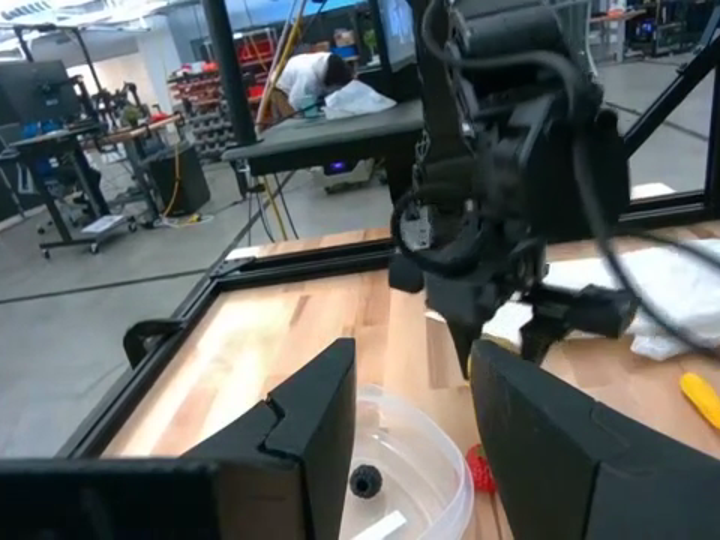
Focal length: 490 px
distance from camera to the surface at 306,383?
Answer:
81 millimetres
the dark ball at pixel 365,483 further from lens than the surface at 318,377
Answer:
Yes
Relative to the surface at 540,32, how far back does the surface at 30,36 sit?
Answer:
3775 millimetres
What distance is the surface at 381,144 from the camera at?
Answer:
958 millimetres
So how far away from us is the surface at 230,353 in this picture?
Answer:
592 millimetres
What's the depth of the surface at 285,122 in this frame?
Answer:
1235 millimetres
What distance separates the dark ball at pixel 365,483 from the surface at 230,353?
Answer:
294 millimetres
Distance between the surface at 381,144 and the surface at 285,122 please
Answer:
382 millimetres
